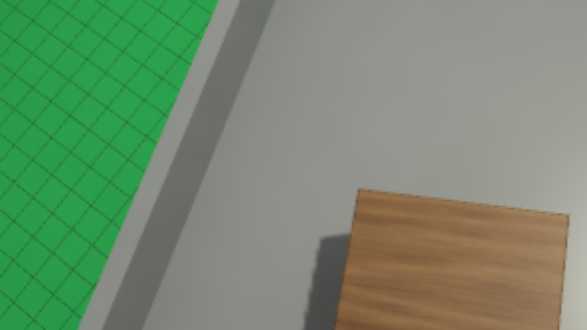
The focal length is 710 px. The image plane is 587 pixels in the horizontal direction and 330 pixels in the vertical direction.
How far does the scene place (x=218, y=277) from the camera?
0.221 meters

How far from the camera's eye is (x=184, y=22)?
253 mm

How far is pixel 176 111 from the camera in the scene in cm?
21.5

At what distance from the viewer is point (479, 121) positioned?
0.213 metres
